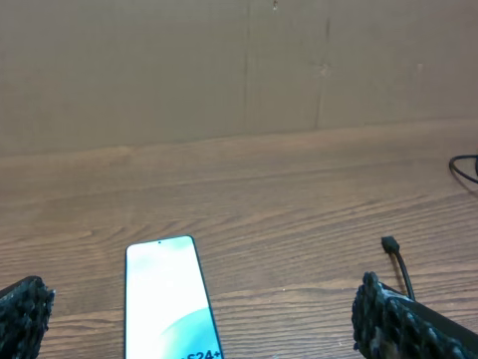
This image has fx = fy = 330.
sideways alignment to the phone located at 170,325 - left: 2.8 cm
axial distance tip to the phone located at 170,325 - 11.4 cm
